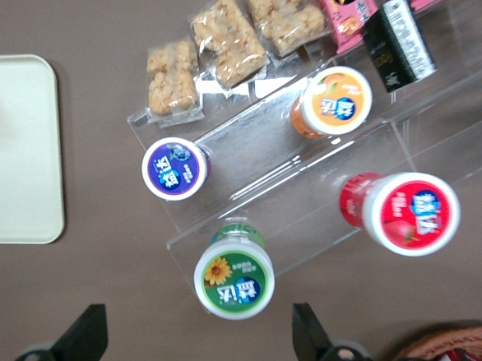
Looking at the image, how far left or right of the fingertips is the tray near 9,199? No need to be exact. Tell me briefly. It's 31 cm left.
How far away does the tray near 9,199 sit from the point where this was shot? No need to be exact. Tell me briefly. Somewhere near 47 cm.
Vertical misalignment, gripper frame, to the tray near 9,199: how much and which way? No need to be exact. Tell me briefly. 1 cm up in the wrist view.
